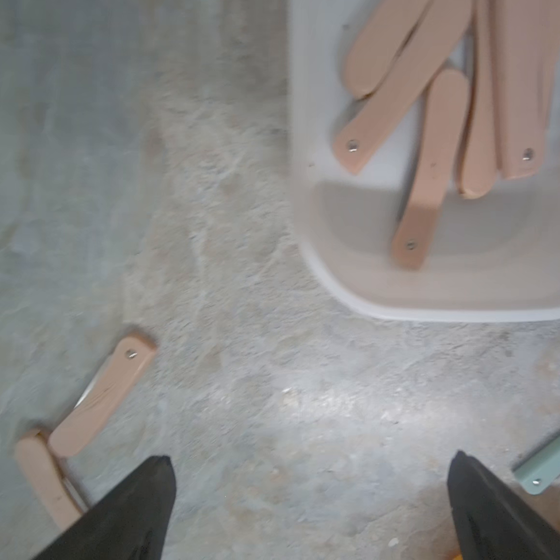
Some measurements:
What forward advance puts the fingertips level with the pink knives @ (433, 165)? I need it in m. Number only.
0.124
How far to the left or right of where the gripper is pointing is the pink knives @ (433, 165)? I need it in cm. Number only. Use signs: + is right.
+6.6
